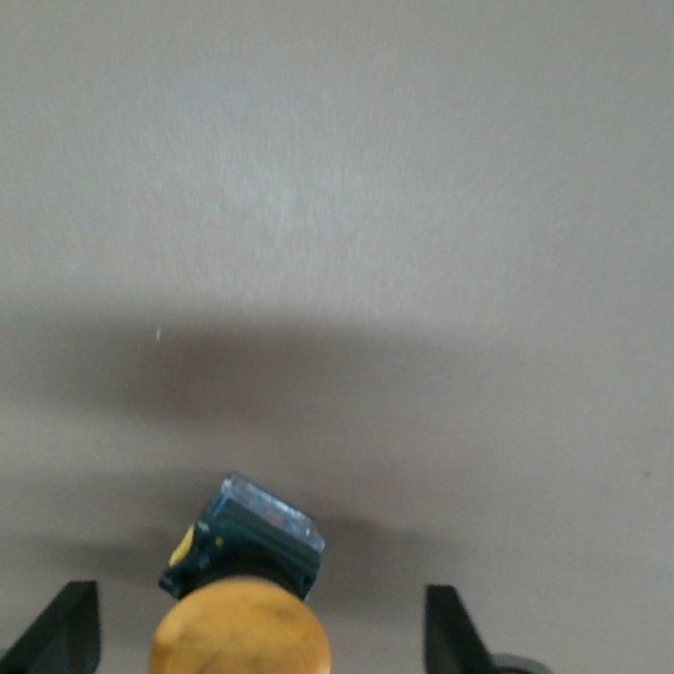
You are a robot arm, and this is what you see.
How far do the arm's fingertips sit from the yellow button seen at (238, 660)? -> I estimate 39 millimetres.
